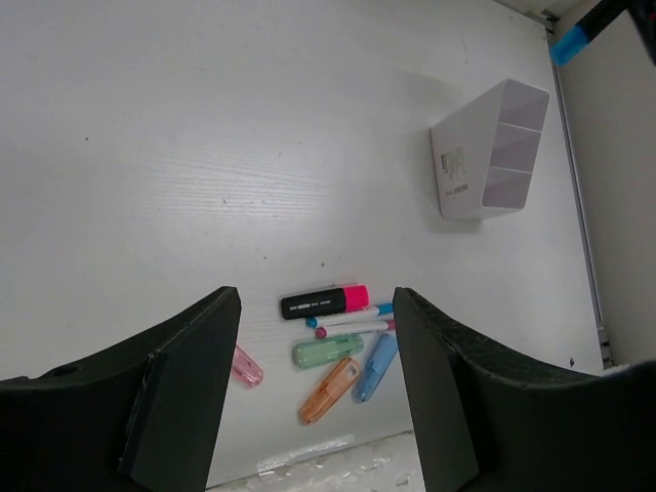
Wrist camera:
how far away is the spot at [125, 318] from the camera in this shot
No need to be exact. Say it as you would aloud.
fourteen inches
From where this photo was taken, how far away is the spot at [452, 303]? No need to be exact. Say it as you would aloud.
twenty-two inches
Calculate the distance from the spot at [452, 303] to the spot at [490, 330]. No need to be exact. Say it as you would aloud.
three inches
Work out how far the spot at [11, 141] is from the camera's viewpoint. No need to be exact. Say it as you would aloud.
thirteen inches
Compute the depth of the spot at [490, 330] in camera coordinates. No need to be exact. Say it as you would aloud.
twenty-three inches
How far is the spot at [281, 332] to the spot at [11, 141]? No need to be exact. Say it as you would aloud.
twelve inches
what is distance of the spot at [337, 312] to the camera
No need to be exact. Say it as you would aloud.
eighteen inches
Would you say the spot at [281, 332] lies more than 30 inches from where the camera is? Write 1 for yes and 0 for no.
0
